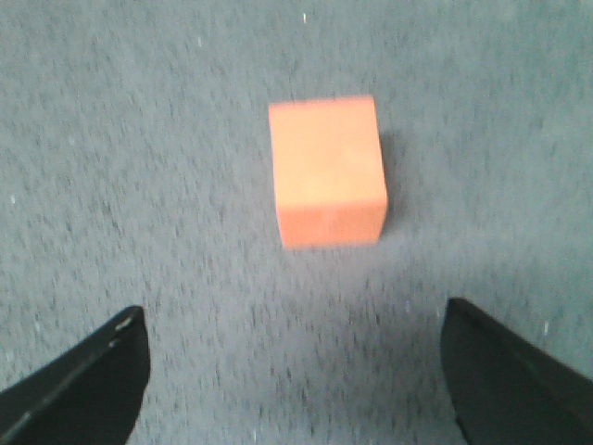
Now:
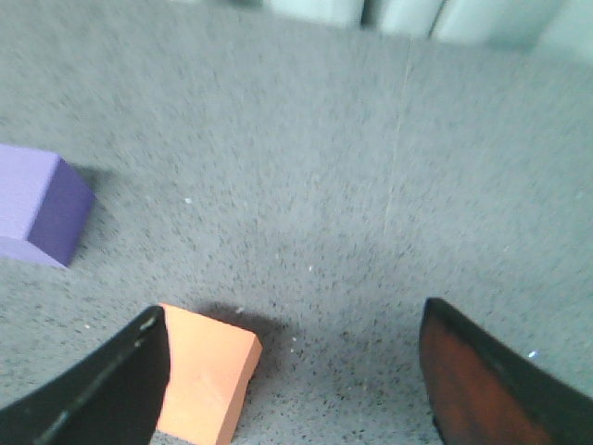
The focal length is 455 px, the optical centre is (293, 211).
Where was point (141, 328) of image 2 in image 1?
on the gripper
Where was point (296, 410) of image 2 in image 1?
out of view
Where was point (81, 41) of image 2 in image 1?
out of view
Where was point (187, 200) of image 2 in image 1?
out of view
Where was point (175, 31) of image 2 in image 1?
out of view
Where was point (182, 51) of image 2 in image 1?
out of view
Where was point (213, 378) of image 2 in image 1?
out of view
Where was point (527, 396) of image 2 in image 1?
on the gripper
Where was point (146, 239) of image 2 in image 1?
out of view
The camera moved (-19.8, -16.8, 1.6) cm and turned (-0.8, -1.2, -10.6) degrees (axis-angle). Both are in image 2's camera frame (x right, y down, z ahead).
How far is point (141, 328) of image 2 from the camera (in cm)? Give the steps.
Same point in image 1: it moves with the camera, so can't triangulate
Depth by eye ≈ 9.7 cm
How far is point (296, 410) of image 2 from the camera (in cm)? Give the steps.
Same point in image 1: out of view, so can't triangulate
Depth by eye ≈ 29.5 cm
